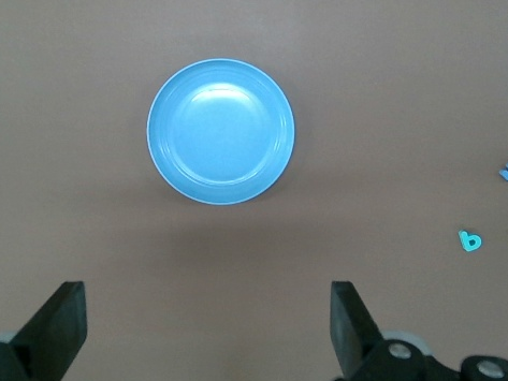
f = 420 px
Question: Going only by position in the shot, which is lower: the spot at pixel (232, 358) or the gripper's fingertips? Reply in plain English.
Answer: In the shot, the spot at pixel (232, 358) appears lower than the gripper's fingertips.

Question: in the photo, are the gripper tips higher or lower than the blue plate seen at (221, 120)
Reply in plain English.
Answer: In the photo, the gripper tips appear lower than the blue plate seen at (221, 120).

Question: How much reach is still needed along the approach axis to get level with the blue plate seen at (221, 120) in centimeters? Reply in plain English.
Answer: Something like 41.4 centimeters.

